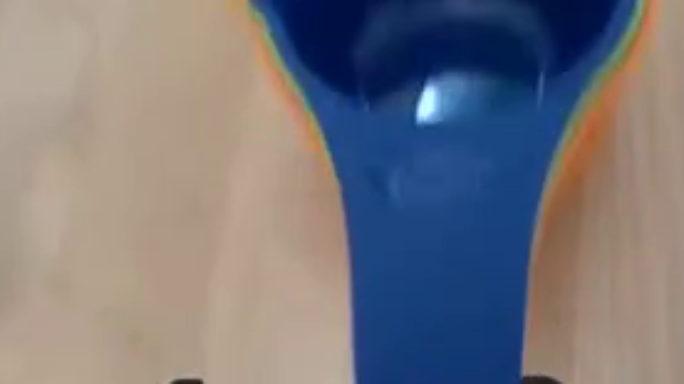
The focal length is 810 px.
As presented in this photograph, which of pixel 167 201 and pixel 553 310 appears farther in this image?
pixel 167 201

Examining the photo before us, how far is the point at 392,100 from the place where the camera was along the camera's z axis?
8.36 inches

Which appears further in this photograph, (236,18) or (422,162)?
(236,18)

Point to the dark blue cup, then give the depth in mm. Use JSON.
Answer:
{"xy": [447, 58], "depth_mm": 213}

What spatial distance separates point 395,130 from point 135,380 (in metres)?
0.10

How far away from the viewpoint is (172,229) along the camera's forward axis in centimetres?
22.2

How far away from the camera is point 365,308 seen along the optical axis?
0.483 feet

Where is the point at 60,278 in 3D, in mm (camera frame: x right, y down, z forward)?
(-79, 24, 220)

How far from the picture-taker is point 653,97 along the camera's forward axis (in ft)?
0.72

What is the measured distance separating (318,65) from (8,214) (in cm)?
10.6

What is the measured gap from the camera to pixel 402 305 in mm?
146

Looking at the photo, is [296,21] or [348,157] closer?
[348,157]

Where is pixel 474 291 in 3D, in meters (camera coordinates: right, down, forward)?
(0.023, 0.018, 0.144)

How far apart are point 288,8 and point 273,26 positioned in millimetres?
11

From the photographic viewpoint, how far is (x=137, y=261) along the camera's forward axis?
0.22 meters

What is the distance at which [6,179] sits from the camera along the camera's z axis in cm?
23.9

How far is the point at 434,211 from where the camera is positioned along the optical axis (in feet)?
0.49
